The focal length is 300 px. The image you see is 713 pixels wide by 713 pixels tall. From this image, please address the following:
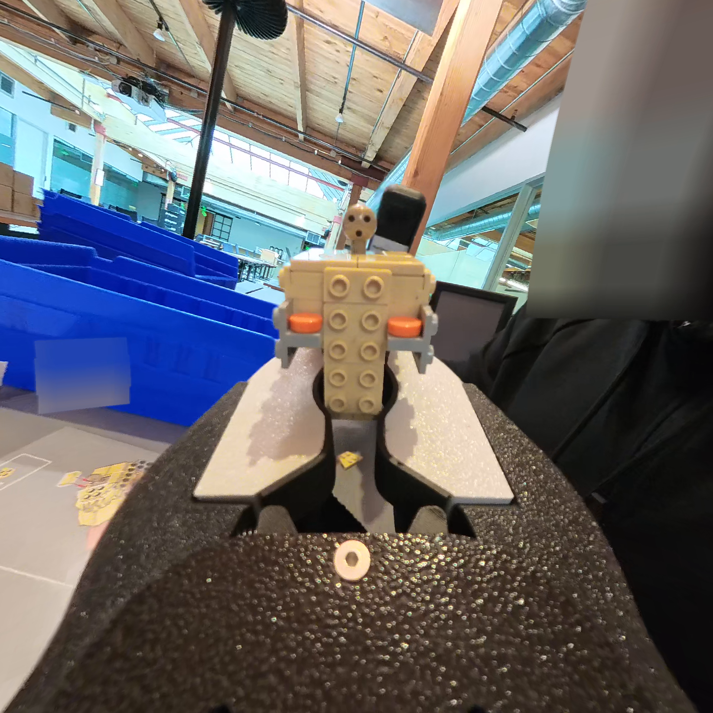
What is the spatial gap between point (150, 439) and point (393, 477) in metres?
0.24

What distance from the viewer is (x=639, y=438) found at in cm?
22.8

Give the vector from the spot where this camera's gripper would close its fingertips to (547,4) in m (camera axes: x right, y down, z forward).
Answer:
(0.975, -1.785, 1.382)

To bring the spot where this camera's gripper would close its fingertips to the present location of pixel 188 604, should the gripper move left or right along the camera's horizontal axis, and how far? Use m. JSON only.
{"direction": "left", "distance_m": 0.024}

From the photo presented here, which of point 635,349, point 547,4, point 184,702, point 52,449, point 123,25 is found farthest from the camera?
point 123,25

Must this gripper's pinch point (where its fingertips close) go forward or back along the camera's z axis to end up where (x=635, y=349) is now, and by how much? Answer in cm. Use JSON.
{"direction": "forward", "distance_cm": 11.0}

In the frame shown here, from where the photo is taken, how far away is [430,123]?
5.022 ft

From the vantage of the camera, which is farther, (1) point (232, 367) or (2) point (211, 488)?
(1) point (232, 367)

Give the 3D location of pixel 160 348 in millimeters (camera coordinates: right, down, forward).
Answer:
(-156, -6, 237)

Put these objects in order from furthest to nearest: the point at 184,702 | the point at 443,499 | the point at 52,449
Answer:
the point at 52,449, the point at 443,499, the point at 184,702

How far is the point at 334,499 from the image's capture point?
23.1cm

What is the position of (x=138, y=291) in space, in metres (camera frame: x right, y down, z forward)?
(-0.297, -0.088, 0.408)

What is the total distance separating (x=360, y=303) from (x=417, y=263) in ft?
0.06

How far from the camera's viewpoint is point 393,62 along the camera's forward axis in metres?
2.84

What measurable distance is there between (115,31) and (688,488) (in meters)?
6.56

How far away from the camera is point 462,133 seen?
400.9cm

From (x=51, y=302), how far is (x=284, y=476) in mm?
269

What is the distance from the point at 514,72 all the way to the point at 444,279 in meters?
2.59

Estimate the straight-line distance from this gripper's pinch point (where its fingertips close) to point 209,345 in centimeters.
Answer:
15.1

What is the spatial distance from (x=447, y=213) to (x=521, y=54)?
2.50 m

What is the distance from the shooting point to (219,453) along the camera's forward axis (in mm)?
71

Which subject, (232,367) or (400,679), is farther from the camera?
(232,367)

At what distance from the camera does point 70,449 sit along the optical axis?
0.20m

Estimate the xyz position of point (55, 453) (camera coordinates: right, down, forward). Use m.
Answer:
(-0.194, 0.062, 0.192)

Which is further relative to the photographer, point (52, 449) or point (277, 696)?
point (52, 449)

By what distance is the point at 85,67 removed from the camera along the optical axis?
14.517 ft

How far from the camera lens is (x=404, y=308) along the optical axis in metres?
0.08
